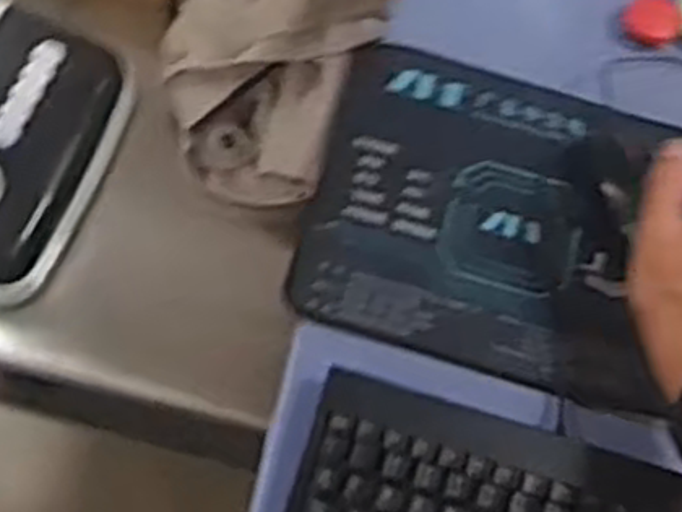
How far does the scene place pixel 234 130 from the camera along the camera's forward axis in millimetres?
1022

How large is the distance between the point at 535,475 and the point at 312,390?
0.14 meters

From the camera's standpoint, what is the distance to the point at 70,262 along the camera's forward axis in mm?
1030

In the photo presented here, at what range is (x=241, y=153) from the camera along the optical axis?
1030mm

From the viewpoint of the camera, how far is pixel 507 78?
0.80m

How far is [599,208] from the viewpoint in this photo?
0.76 meters

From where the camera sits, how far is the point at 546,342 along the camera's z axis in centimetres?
72.1

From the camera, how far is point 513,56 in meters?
0.79

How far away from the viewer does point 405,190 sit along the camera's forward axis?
75.1 cm

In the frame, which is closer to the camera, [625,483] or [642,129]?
[625,483]

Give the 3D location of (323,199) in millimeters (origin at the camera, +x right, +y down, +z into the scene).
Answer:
(-11, -37, 754)

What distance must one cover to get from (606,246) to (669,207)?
0.08m

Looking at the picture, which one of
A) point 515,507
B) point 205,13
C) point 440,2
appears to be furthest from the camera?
point 205,13

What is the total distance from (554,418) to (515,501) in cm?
6.4

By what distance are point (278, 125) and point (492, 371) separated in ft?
1.24

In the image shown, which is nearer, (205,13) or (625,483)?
(625,483)

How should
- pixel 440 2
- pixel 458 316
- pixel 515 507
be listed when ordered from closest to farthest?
1. pixel 515 507
2. pixel 458 316
3. pixel 440 2

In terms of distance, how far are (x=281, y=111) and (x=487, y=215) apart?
321 millimetres

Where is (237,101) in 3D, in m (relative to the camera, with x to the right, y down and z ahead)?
(-0.091, -0.134, 1.016)

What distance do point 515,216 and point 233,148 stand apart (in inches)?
14.09

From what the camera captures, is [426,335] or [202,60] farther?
[202,60]

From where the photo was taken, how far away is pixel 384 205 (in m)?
0.75

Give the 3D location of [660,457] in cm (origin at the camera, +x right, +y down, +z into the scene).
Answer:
(18.6, 11.8, 68.0)
